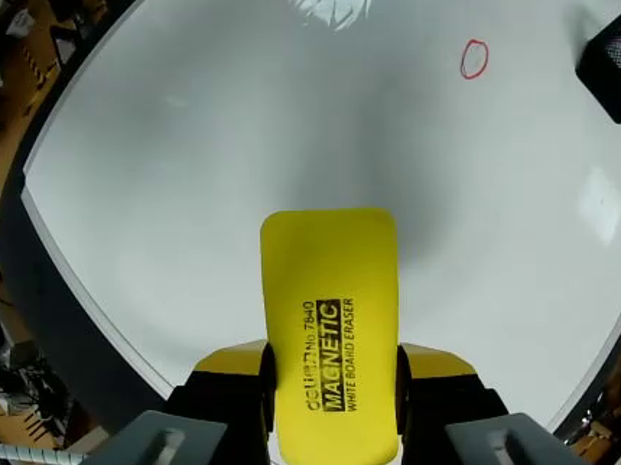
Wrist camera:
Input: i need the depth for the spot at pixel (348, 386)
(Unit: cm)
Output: Approximately 9.0 centimeters
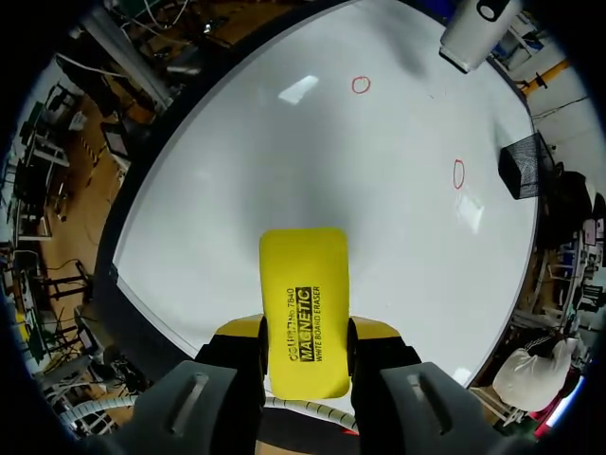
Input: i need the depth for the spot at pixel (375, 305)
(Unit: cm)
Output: Approximately 18.3 centimeters
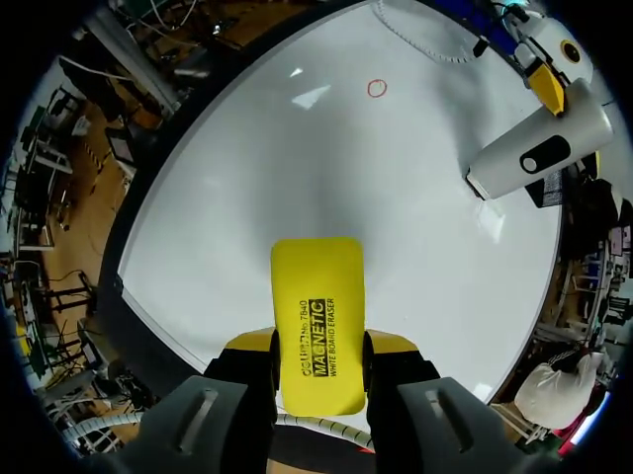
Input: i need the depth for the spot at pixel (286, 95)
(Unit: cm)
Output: Approximately 18.5 centimeters
